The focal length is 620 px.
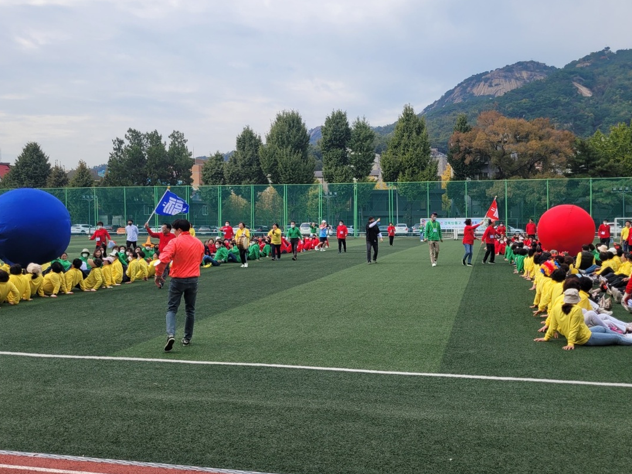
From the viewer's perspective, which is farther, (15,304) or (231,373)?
(15,304)

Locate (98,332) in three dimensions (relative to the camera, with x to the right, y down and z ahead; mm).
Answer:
(-3485, 1528, 10121)

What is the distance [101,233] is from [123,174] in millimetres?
53305

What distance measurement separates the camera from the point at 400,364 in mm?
7748

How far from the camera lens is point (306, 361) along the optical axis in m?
7.96

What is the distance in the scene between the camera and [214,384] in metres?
6.95

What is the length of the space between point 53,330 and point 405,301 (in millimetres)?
6700

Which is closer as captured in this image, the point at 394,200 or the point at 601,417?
the point at 601,417

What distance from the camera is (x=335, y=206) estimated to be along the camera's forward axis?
42451 millimetres

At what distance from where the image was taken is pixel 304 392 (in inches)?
259

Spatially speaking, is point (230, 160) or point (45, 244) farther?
point (230, 160)

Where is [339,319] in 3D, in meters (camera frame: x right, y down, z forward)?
(0.41, 1.46, 11.02)

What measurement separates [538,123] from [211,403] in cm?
5527

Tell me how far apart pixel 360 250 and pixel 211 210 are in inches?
656

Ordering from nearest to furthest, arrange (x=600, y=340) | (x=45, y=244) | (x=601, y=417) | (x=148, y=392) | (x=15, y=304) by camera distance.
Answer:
(x=601, y=417) < (x=148, y=392) < (x=600, y=340) < (x=15, y=304) < (x=45, y=244)

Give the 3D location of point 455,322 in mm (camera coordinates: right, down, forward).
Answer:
(2386, 1464, 10506)

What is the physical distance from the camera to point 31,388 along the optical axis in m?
6.93

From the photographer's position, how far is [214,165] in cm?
6778

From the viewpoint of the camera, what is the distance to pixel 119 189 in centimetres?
4375

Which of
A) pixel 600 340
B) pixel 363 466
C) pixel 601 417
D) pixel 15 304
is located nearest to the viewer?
pixel 363 466

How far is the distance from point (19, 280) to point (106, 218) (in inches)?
1253

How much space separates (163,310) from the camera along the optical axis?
12.3m

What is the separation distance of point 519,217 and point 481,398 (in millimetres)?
33906
